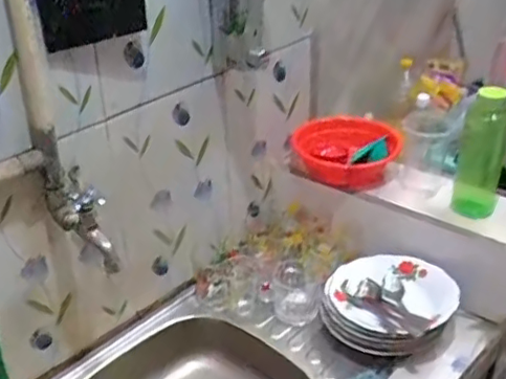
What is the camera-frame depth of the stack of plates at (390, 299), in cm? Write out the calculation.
Opposite edges: (319, 307), (458, 307)
True size across the line of sight: about 23.5 cm
Size in pixels = 458 - 319 = 139 px
Focal length: about 630 px
Depth = focal length * true size / size in pixels = 630 * 23.5 / 139 = 106.5 cm
